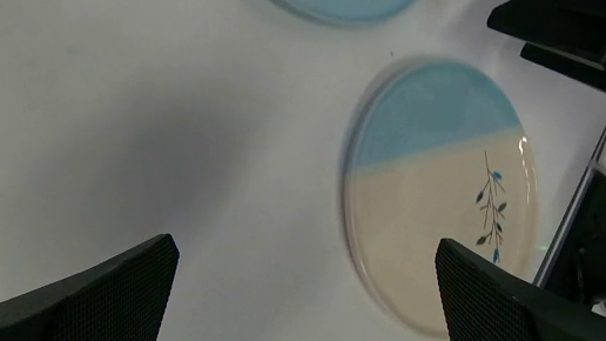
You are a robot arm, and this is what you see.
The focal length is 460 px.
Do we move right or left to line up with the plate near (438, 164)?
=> Right
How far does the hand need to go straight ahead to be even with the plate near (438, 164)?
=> 6.0 inches
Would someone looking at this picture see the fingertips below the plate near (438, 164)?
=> Yes
